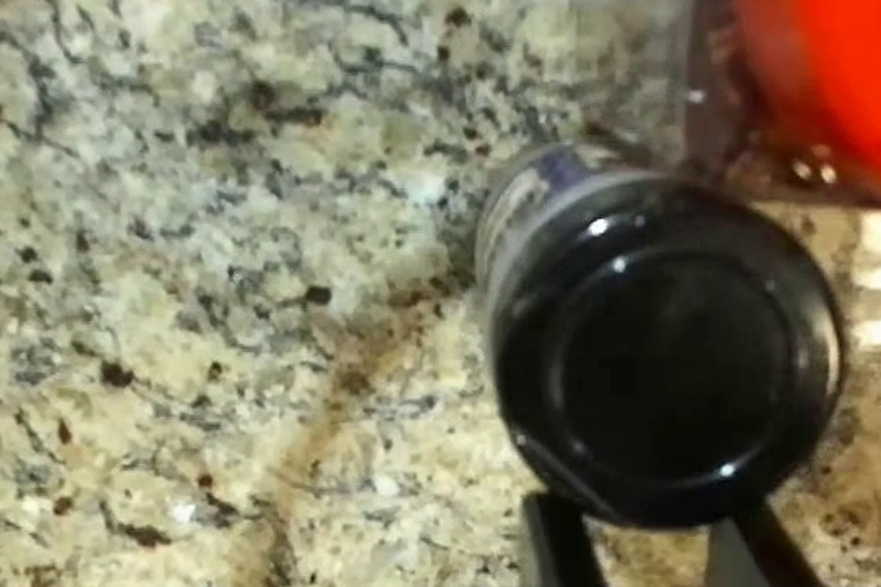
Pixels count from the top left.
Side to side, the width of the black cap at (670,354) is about 4.3 centimetres.
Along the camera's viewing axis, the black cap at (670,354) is 14.9 centimetres out.
